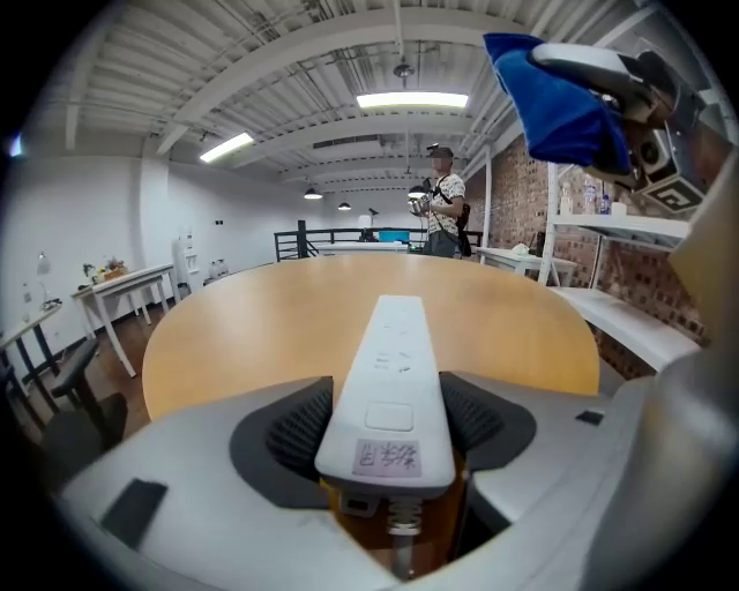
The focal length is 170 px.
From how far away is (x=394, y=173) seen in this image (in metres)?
4.312

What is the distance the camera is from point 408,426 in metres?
0.061

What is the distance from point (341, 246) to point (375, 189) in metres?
4.136

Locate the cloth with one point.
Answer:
(554, 103)

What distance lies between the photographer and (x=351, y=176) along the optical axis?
446.5 centimetres

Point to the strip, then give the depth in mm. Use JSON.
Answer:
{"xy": [393, 369], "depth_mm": 96}

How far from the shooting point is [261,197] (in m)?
3.577

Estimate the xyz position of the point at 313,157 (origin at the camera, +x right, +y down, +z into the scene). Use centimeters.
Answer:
(-153.9, -314.1, 336.9)

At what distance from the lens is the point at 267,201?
3.769 metres

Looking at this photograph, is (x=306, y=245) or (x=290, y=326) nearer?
(x=290, y=326)

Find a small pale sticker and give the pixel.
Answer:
[388,457]

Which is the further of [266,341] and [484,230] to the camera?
[484,230]

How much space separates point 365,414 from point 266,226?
199.50 inches

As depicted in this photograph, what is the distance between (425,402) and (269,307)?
0.300m

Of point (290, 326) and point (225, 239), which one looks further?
point (225, 239)

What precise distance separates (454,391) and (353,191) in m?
5.627

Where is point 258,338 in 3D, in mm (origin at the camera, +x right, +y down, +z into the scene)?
(-151, 60, 189)

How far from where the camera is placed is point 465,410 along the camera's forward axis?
0.200ft

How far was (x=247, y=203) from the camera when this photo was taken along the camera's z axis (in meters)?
3.261

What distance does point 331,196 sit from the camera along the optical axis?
15.948 ft
